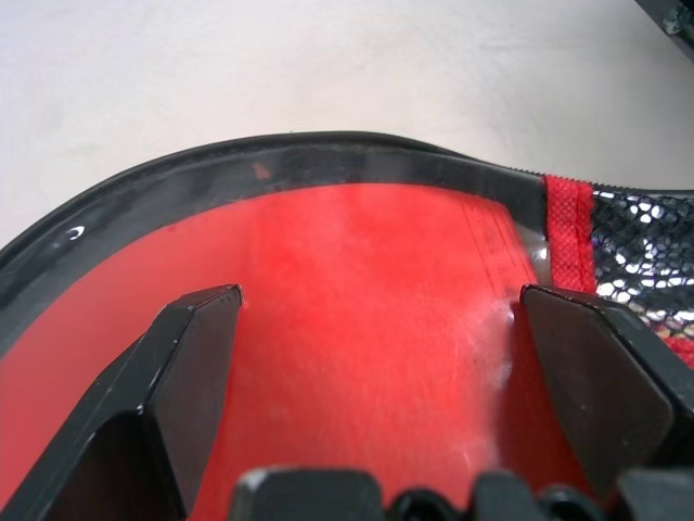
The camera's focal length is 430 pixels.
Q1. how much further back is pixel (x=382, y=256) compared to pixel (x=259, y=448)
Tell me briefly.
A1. About 0.023 m further away.

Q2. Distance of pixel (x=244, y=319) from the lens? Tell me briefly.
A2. Somewhere near 0.105 m.

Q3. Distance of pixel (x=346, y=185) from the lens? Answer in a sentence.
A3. It's 0.123 m away.

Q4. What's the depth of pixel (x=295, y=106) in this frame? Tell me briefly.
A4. About 0.177 m from the camera.

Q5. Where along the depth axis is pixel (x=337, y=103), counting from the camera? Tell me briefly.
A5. Looks like 0.176 m.

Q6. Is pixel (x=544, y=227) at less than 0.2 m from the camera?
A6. yes

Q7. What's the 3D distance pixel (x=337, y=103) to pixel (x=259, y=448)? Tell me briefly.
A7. Roughly 0.136 m.

